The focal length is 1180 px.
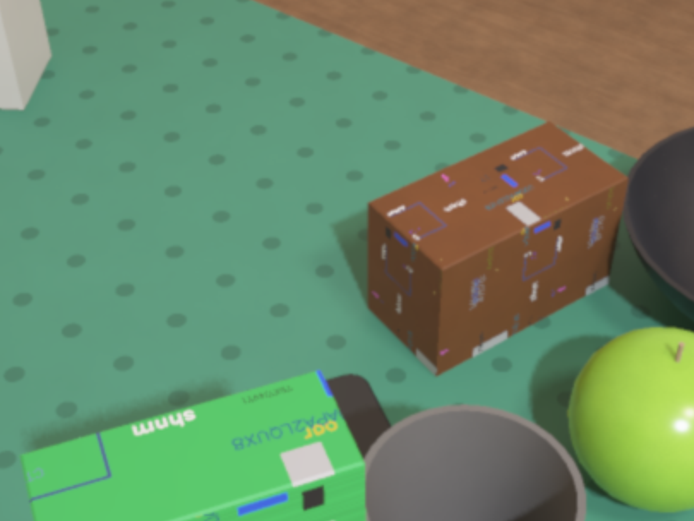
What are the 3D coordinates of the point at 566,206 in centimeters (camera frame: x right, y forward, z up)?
(10.7, 57.1, 2.6)

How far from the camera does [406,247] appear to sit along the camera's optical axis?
1.837ft

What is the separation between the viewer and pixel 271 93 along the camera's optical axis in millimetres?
775

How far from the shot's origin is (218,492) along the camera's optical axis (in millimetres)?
318

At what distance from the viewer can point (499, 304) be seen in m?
0.584

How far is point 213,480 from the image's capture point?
32.1 centimetres

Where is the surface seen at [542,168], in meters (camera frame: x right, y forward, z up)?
(0.099, 0.593, 0.046)

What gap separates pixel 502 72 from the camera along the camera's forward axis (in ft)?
8.100

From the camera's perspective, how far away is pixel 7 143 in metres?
0.738

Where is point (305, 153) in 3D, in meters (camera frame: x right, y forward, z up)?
(-0.025, 0.727, 0.066)

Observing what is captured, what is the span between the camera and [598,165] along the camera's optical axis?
594 millimetres

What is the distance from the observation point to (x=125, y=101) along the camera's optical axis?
0.770 metres
